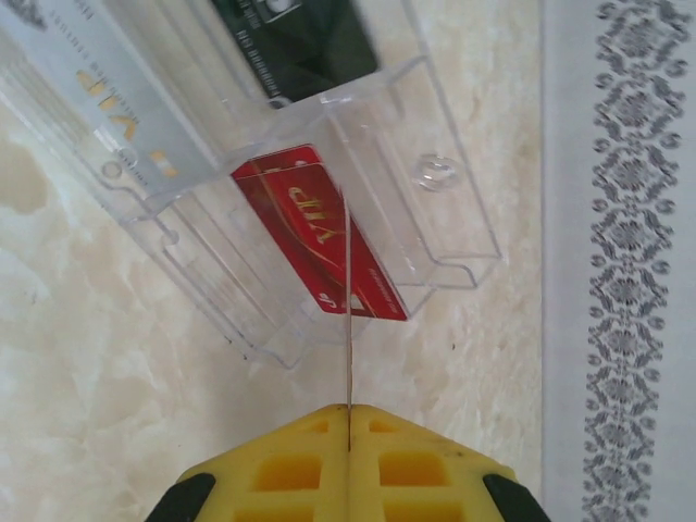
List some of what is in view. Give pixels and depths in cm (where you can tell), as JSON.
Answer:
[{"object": "thin card", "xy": [348, 327]}, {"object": "clear tray", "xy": [435, 218]}, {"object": "red VIP card", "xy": [321, 233], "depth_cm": 18.2}, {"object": "black card", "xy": [295, 45], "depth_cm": 15.0}]

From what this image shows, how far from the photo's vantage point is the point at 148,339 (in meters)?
0.20

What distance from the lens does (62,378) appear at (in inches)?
6.84

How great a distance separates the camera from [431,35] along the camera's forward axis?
0.968ft

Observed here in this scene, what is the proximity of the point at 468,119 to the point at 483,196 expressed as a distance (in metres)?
0.07

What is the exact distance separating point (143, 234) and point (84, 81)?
0.06 meters

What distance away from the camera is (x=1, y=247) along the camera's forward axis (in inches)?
6.11

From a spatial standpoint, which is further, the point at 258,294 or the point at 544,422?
the point at 544,422

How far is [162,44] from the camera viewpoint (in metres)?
0.18

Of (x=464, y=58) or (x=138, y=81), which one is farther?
(x=464, y=58)

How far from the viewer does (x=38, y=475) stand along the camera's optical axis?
172 millimetres

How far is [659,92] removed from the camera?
37.4 centimetres

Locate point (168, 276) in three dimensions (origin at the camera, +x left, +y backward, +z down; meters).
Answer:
(0.083, -0.197, 0.005)

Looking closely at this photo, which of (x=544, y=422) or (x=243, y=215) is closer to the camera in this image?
(x=243, y=215)

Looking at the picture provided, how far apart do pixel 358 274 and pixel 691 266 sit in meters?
0.37

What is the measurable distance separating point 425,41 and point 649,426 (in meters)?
0.46

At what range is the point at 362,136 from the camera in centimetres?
26.5

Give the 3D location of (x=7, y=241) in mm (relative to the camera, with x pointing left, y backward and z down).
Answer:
(126, -156, -9)
